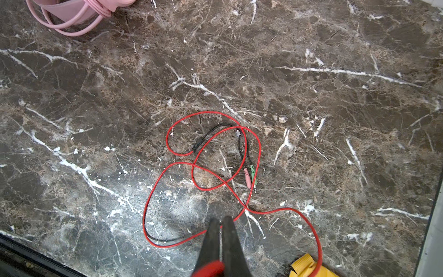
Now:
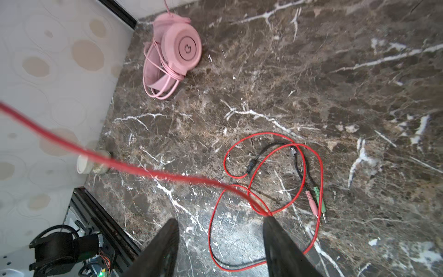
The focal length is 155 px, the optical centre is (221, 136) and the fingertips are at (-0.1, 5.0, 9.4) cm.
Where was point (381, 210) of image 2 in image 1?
[290, 181]
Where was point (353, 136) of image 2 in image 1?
[282, 126]
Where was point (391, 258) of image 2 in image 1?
[290, 212]
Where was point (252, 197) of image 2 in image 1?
[196, 174]
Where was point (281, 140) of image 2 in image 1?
[229, 122]
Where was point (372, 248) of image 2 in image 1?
[281, 208]
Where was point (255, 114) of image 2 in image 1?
[206, 90]
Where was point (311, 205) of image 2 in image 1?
[246, 180]
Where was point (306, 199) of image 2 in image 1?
[243, 175]
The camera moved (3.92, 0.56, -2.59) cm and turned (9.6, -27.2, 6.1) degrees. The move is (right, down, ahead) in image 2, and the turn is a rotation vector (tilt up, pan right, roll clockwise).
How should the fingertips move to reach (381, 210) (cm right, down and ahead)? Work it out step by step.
Same point in image 1: (290, 181)
Lens distortion: small
Corrected for the turn = (290, 181) rotated by (-9.6, 27.2, -6.1) degrees = (438, 225)
Parallax in x = 438 - 381 = 57 px
Pixels from centre = 438 - 221 = 217 px
Depth = (focal length × move right - pixels from centre × move ahead) / parallax = (155 × 3.92 - 217 × (-2.59)) / 57 = (607.6 - (-562.03)) / 57 = 1169.63 / 57 = 20.5 cm
Right of the camera ≈ 21.2 cm
Down from the camera ≈ 9.1 cm
From the fingertips = (right, down, depth) - fingertips = (21.2, 9.1, 20.5) - (-0.1, 5.0, 9.4) = (21.3, 4.1, 11.1) cm
Between the fingers? no
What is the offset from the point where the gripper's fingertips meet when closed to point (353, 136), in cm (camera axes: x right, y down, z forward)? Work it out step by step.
Same point in image 1: (282, 126)
Lens distortion: small
Corrected for the turn = (282, 126) rotated by (-9.6, 27.2, -6.1) degrees = (396, 140)
Parallax in x = 396 - 353 = 43 px
Pixels from centre = 396 - 221 = 175 px
Depth = (focal length × move right - pixels from centre × move ahead) / parallax = (155 × 3.92 - 175 × (-2.59)) / 43 = (607.6 - (-453.25)) / 43 = 1060.85 / 43 = 24.7 cm
Right of the camera = (x - centre x) × depth / focal length = (353 - 221) × 24.7 / 155 = 21.0 cm
Down from the camera = (y - centre y) × depth / focal length = (136 - 136) × 24.7 / 155 = 0.0 cm
From the fingertips = (right, down, depth) - fingertips = (21.0, 0.0, 24.7) - (-0.1, 5.0, 9.4) = (21.1, -5.0, 15.3) cm
Between the fingers? no
